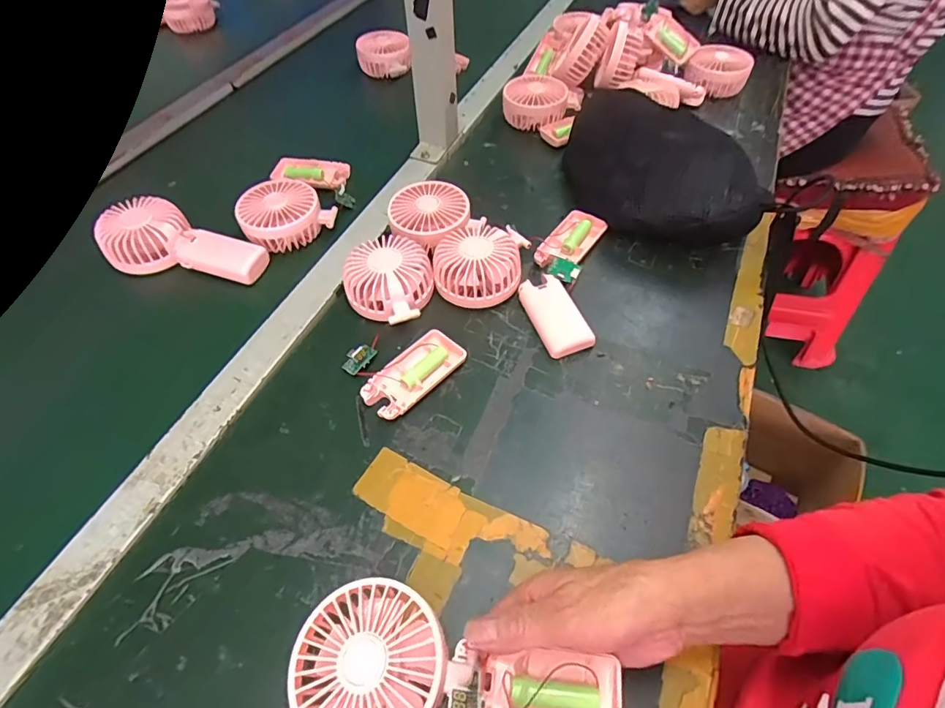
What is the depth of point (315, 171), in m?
0.61
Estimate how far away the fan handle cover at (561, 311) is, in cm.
47.7
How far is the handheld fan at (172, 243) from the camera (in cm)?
52.0
